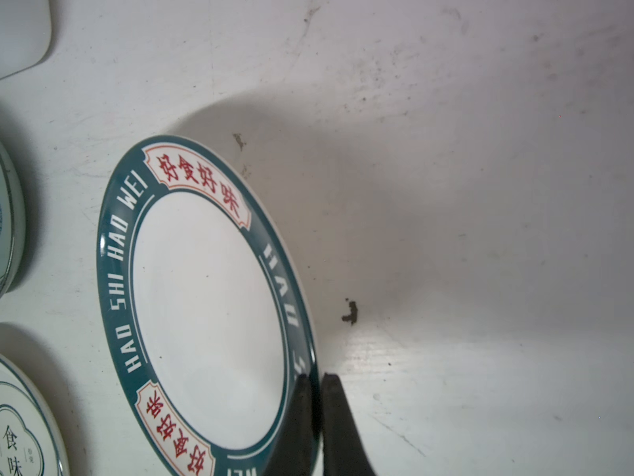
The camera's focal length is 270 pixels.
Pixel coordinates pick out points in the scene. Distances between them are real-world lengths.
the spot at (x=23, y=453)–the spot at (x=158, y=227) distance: 257 millimetres
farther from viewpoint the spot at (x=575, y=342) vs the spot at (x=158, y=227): The spot at (x=158, y=227)
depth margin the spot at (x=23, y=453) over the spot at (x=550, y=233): 113 millimetres
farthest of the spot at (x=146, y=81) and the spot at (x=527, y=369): The spot at (x=146, y=81)
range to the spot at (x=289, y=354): 113 millimetres
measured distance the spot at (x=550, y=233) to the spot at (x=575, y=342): 46 millimetres
